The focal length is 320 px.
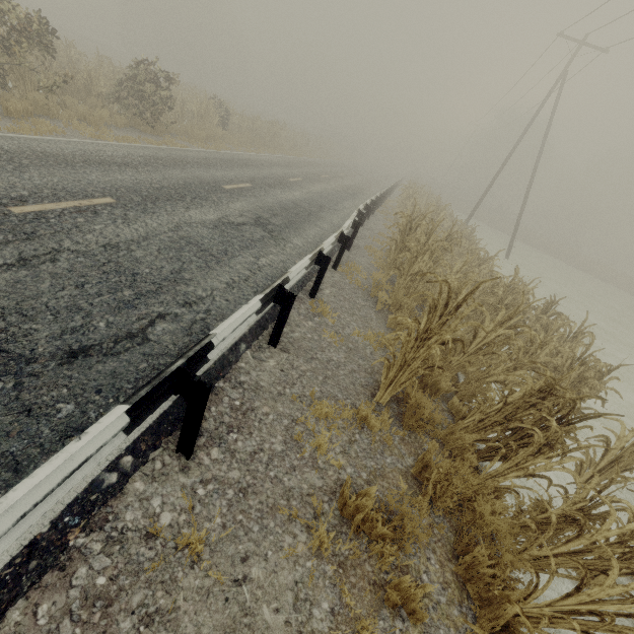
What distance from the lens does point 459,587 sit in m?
2.86

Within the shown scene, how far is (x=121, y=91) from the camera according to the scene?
13325mm

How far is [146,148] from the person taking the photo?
1050 cm

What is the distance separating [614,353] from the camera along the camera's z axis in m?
14.4

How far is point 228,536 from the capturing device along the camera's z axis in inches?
98.6

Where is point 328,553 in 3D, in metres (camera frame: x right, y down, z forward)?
(0.09, 1.89, 2.60)

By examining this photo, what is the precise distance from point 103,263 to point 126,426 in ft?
10.5

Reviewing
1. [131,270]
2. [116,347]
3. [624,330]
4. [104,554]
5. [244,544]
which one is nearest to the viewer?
[104,554]

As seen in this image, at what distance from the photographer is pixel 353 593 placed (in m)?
2.50

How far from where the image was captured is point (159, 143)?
1208 centimetres

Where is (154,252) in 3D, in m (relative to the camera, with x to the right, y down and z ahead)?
(-2.57, -1.03, 5.11)

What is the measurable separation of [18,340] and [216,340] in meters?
1.82

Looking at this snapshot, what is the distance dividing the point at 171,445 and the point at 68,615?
1.18 meters

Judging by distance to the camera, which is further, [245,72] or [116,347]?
[245,72]

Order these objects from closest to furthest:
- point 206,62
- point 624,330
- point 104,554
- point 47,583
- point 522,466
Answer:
1. point 47,583
2. point 104,554
3. point 522,466
4. point 624,330
5. point 206,62

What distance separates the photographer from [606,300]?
1095 inches

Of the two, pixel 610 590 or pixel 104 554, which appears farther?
pixel 610 590

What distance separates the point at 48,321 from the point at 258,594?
124 inches

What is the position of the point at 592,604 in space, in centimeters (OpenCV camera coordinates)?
(219, 228, 259)

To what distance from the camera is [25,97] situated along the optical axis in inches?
385

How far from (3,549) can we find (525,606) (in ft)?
12.6
